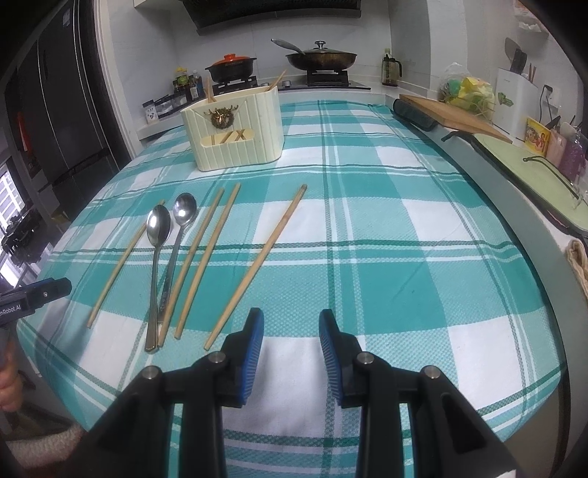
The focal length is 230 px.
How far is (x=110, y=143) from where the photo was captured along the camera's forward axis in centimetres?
68.6

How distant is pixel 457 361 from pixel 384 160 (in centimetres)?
32.4

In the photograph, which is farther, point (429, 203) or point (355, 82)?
point (355, 82)

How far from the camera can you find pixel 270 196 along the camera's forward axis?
0.292 m

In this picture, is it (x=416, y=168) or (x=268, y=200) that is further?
(x=416, y=168)

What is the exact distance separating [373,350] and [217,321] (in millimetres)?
125

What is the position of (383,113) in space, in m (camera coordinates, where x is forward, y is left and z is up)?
(0.588, -0.306, 0.463)

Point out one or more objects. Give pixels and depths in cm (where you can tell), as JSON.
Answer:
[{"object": "red-lidded pot", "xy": [229, 66], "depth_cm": 72.2}, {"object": "lidded wok", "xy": [321, 59]}, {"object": "cream utensil holder", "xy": [234, 134], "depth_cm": 32.5}, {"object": "cutting board", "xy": [452, 118], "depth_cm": 31.7}, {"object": "green tray", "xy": [533, 183]}]

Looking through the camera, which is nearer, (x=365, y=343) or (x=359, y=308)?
(x=365, y=343)

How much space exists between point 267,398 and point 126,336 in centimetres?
14.9

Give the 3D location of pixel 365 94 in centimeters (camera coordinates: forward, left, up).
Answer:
(61.7, -26.5, 56.2)

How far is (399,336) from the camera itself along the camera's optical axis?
0.149m

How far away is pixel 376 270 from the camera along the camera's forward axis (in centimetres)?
19.5

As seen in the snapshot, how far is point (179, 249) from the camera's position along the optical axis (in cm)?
24.1

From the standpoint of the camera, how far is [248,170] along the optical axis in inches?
14.03

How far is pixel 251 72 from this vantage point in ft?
2.667

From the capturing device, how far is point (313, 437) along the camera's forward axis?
107 millimetres

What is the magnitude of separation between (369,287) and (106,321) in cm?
27.2
